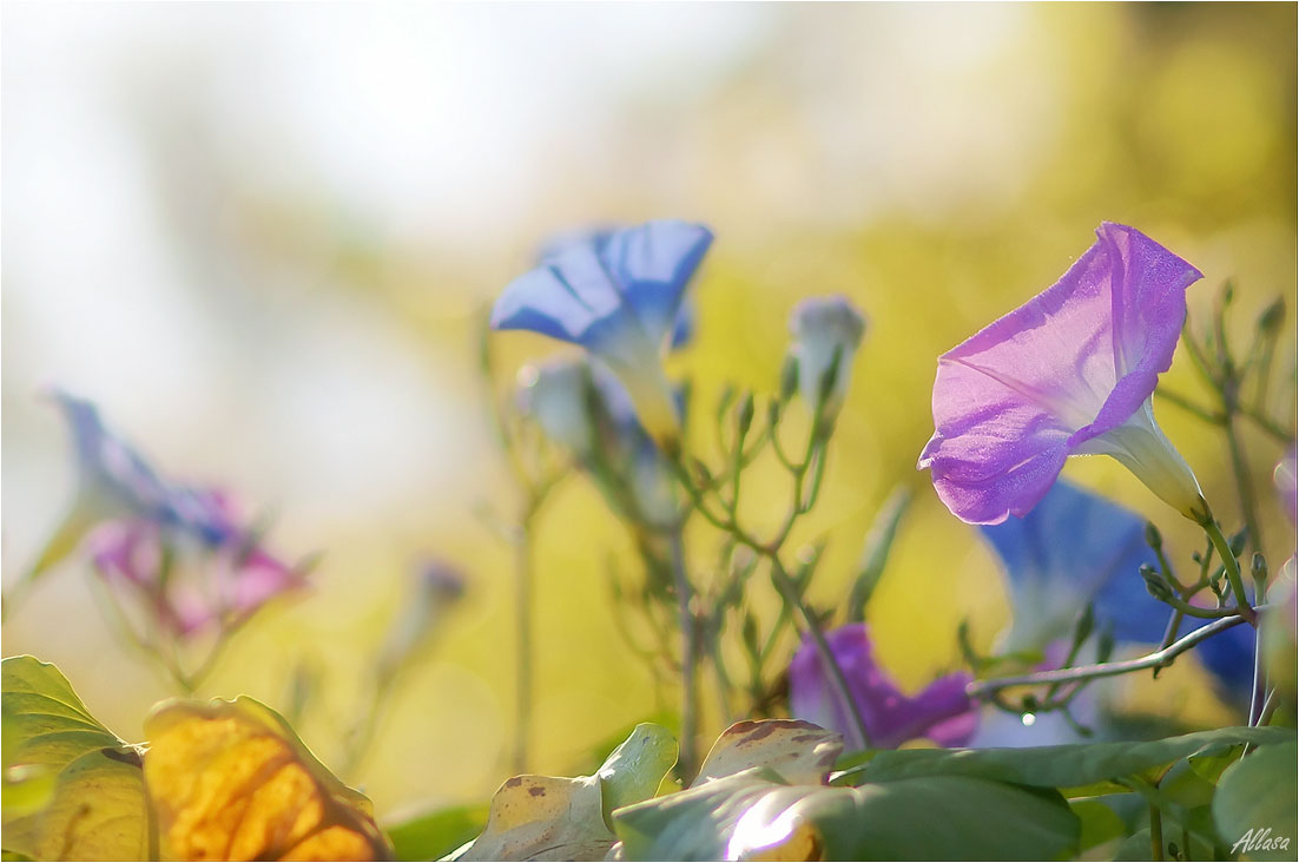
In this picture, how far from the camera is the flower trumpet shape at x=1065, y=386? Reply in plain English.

31.6 centimetres or so.

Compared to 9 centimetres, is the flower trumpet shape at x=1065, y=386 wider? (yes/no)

No.

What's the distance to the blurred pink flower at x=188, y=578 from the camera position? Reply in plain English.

The depth is 47.9 centimetres.

